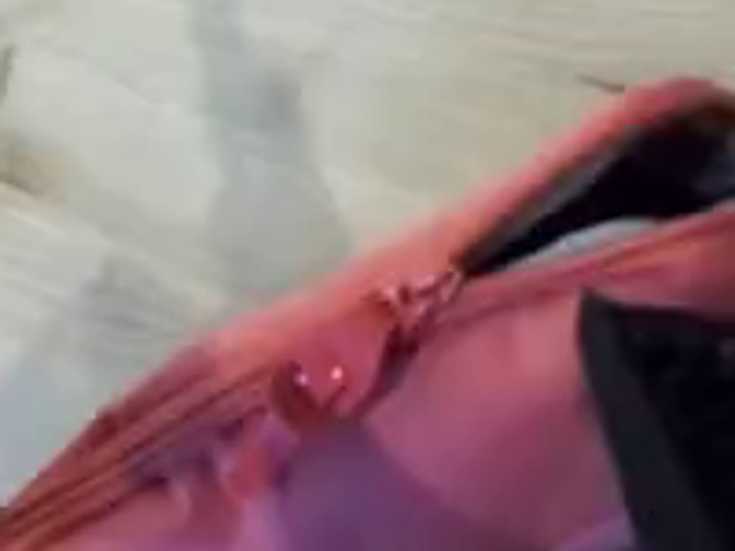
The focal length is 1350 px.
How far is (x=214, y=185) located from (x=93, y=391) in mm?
74

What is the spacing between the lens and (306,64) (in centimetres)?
40.3

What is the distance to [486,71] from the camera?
0.38 metres

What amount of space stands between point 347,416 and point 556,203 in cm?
6.2

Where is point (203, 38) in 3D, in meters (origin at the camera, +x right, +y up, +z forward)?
(-0.052, 0.075, 0.421)

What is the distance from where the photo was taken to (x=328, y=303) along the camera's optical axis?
0.925 ft

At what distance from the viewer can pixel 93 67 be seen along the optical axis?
437 millimetres

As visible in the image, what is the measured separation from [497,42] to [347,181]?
2.30 inches

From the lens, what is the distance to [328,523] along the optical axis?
0.962 feet

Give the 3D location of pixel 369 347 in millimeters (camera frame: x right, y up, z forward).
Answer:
(0, -14, 276)

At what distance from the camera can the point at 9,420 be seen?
0.42 meters

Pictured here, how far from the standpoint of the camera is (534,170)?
27.7 centimetres

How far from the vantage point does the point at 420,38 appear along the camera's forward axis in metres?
0.39

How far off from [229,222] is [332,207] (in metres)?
0.03

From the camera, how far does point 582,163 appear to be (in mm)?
277

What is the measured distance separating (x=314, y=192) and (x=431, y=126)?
40 millimetres

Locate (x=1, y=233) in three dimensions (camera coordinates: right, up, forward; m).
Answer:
(-0.122, 0.014, 0.439)
